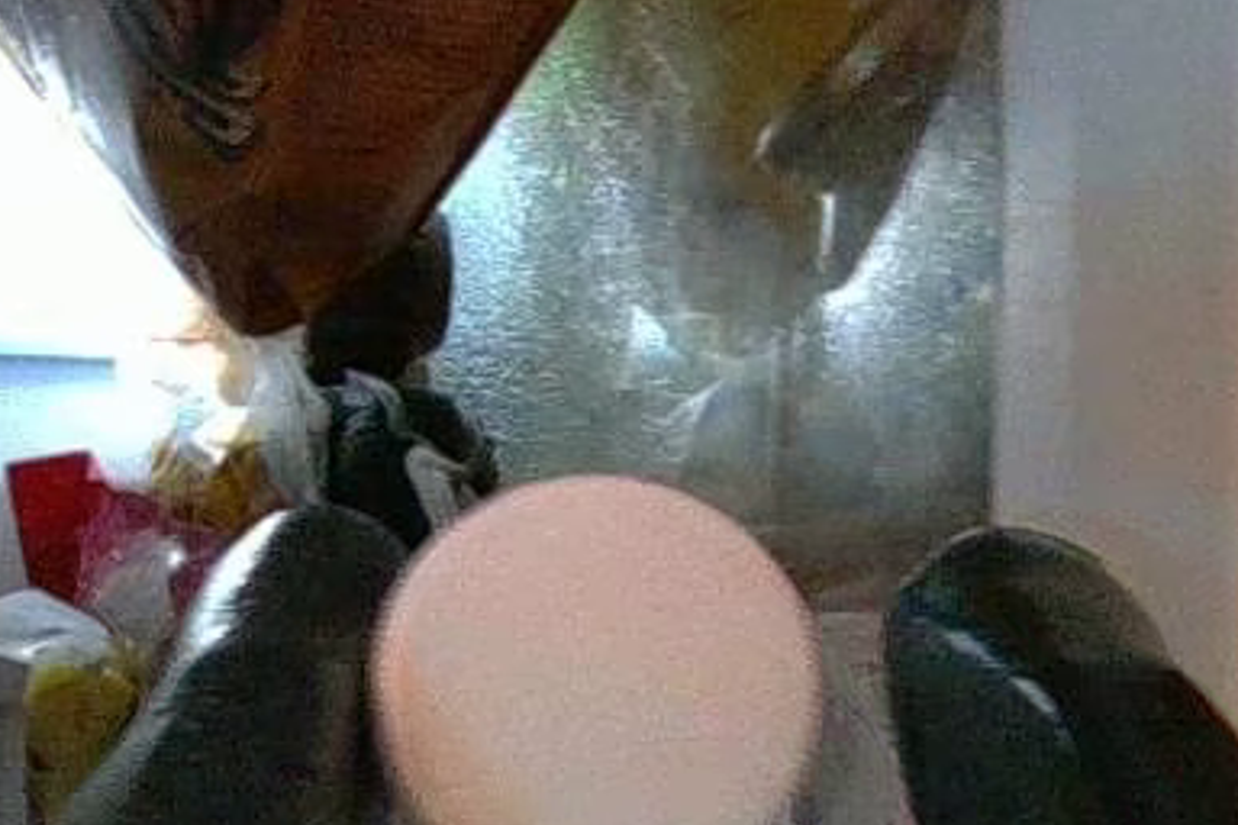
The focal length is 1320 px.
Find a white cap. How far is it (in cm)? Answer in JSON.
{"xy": [598, 678], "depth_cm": 8.9}
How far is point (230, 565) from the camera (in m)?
0.095
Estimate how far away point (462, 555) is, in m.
0.092
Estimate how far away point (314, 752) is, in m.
0.077
